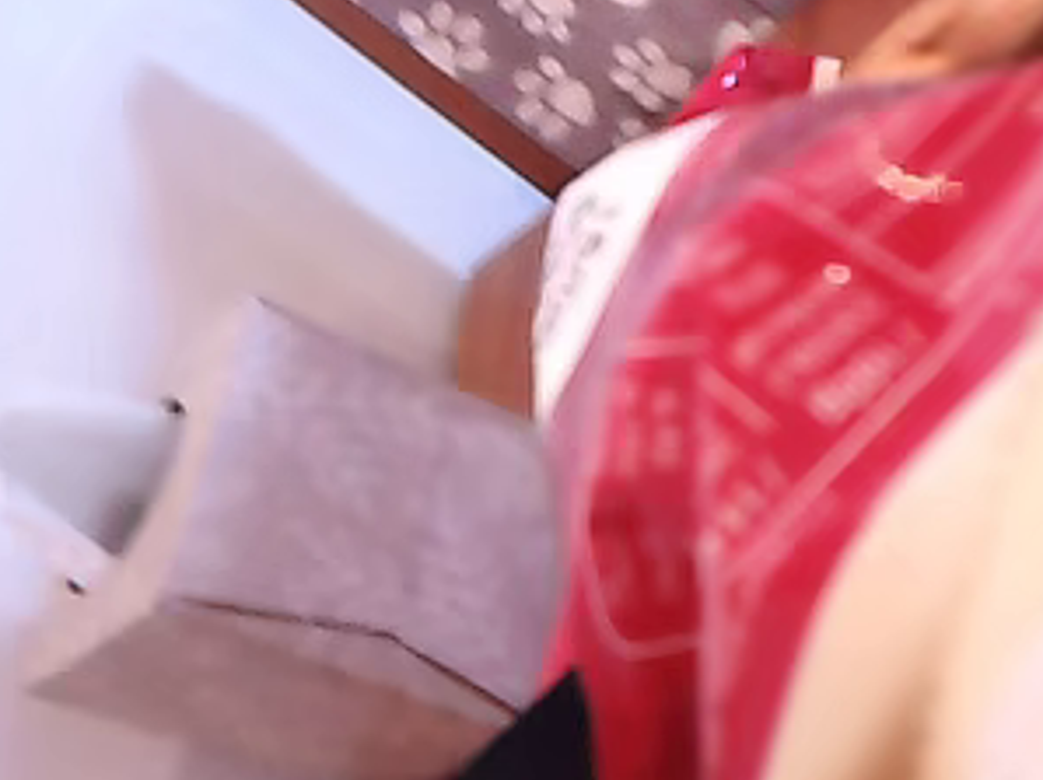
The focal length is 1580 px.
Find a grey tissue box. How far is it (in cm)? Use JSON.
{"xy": [316, 557], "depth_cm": 43.8}
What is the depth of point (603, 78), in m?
0.587
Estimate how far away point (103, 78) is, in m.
0.617
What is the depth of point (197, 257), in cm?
61.2
